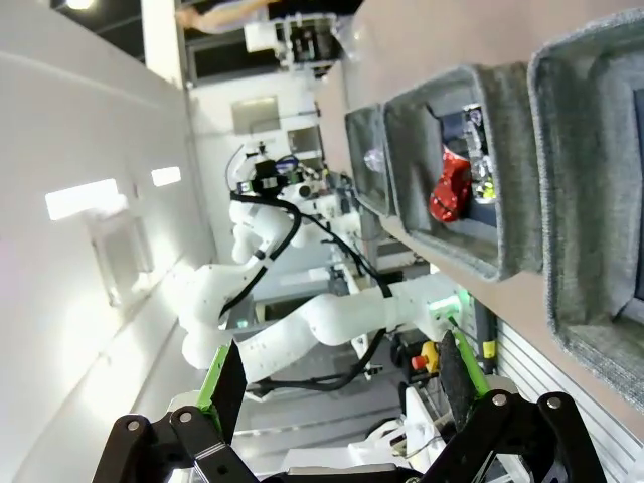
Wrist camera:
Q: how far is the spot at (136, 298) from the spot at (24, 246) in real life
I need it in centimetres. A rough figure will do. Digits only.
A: 132
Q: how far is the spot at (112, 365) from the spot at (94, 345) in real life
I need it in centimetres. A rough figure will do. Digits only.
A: 23
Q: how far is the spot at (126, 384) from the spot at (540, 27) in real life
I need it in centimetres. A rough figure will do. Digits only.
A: 286
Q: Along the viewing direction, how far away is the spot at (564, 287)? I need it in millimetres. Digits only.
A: 243
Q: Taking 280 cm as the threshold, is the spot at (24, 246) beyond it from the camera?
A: No.
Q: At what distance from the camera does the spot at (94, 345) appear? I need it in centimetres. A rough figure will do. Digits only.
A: 203
